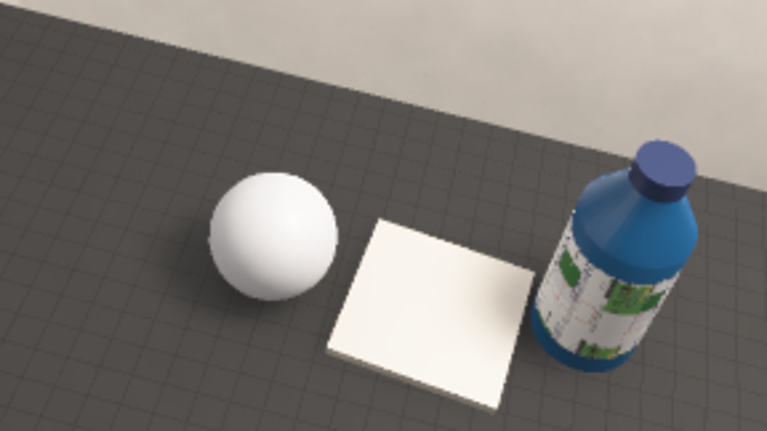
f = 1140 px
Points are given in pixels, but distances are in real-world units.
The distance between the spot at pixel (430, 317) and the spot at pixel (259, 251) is 113 mm.
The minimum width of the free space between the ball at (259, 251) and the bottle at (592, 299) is 120 mm.
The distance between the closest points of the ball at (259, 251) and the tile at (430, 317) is 21 mm.
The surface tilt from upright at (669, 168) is 89°.
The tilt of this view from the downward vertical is 39°.
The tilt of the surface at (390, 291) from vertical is 90°.
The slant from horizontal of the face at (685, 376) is 0°.
